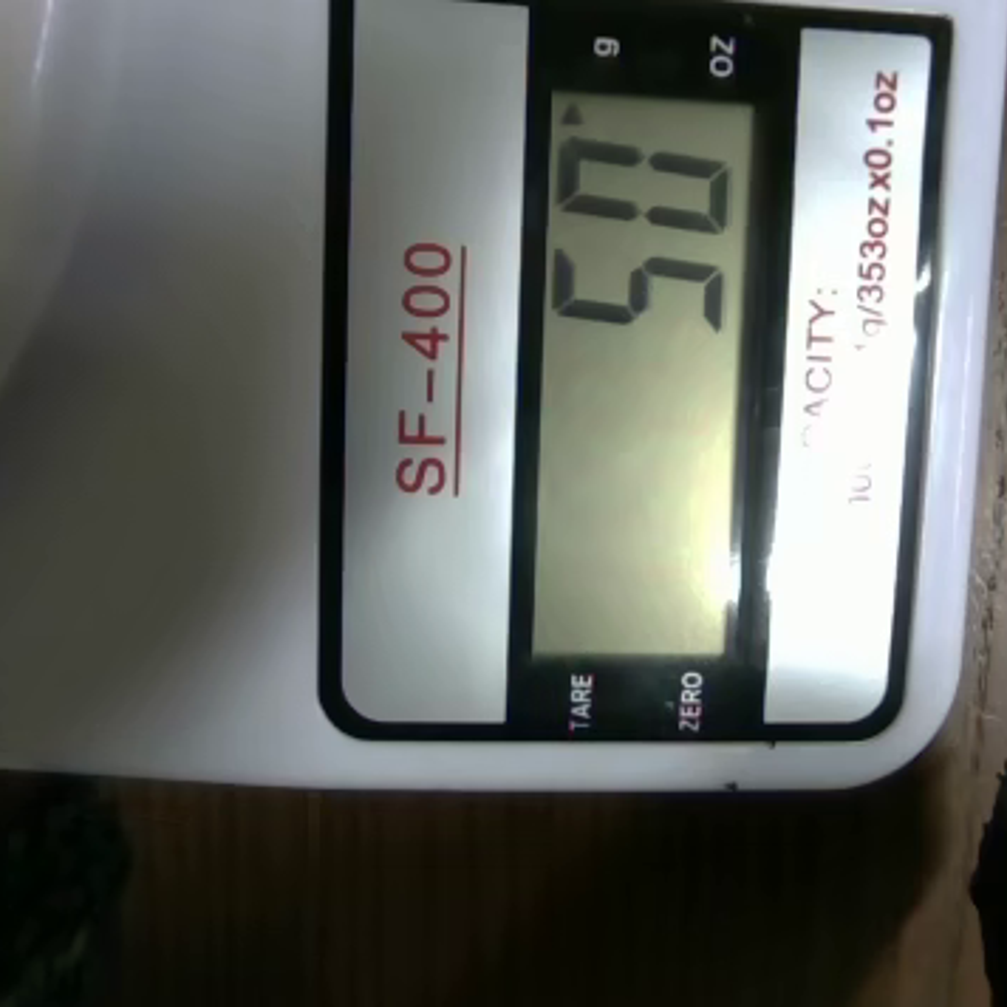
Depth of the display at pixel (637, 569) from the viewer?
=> 89 mm.
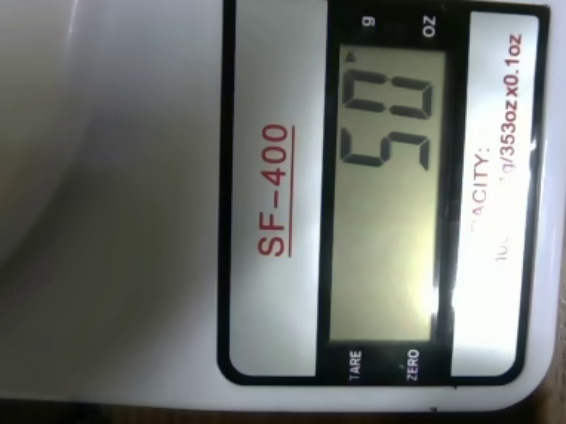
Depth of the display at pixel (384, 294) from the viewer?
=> 88 mm.
